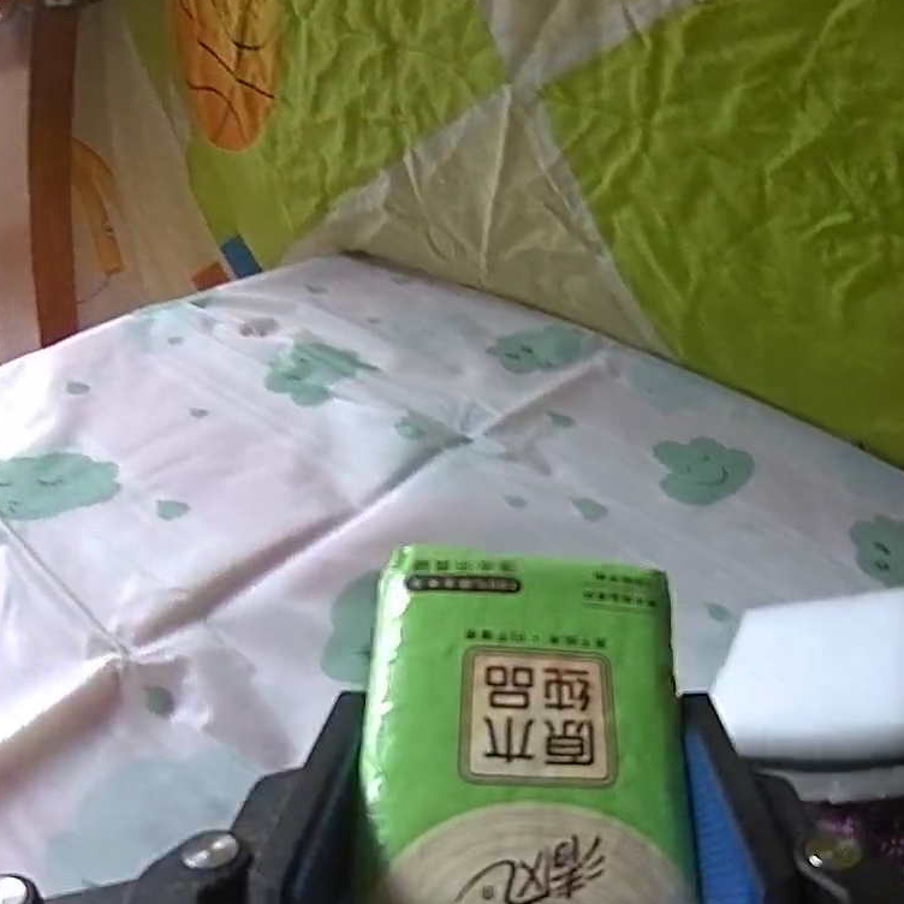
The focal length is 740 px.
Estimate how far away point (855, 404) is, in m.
0.341
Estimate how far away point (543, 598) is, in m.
0.116
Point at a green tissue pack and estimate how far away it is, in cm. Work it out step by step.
Location: (519, 765)
Edges: (359, 752), (683, 777)
Size in the image = √((683 − 359)² + (777 − 752)²) = 325 px
Real size ≈ 4.6 cm
Distance = focal length × real size ÷ size in the image = 740 × 4.6 ÷ 325 = 10.5 cm
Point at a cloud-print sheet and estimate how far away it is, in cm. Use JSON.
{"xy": [33, 635], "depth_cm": 17.7}
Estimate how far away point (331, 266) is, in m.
0.445
